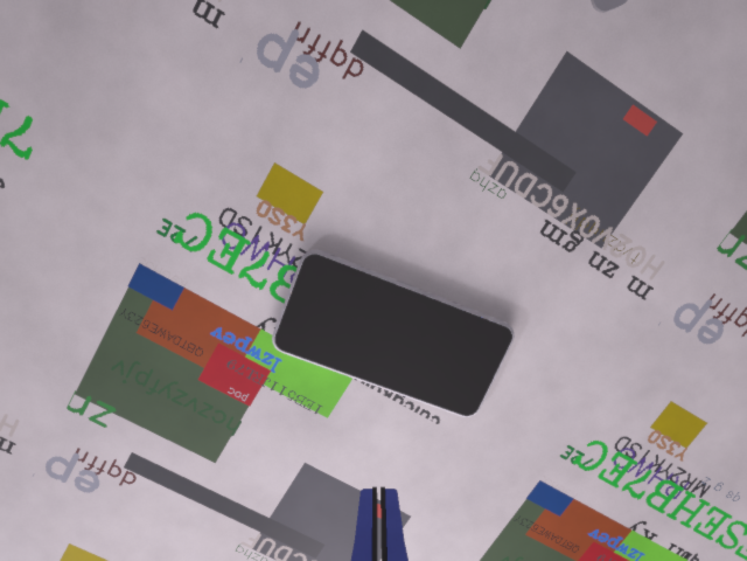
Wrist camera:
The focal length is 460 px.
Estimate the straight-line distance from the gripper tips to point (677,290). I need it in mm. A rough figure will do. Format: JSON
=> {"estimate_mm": 288}
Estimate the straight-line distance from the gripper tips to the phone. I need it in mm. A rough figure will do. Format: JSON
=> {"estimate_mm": 188}
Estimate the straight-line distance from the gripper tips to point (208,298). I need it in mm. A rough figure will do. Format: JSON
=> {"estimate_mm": 222}
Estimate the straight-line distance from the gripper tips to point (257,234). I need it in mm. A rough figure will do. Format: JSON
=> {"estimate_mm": 212}
